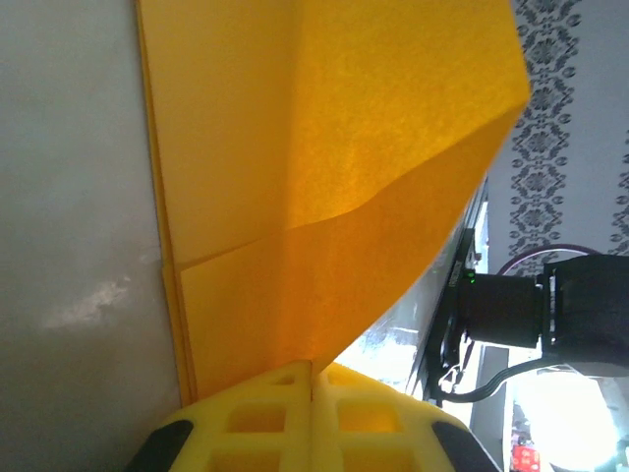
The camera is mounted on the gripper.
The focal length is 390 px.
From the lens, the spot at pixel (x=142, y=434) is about 7cm away.
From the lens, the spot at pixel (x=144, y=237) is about 7cm away.
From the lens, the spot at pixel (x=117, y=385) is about 7cm away.
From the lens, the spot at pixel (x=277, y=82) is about 9cm away.
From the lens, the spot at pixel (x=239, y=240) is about 9cm away.
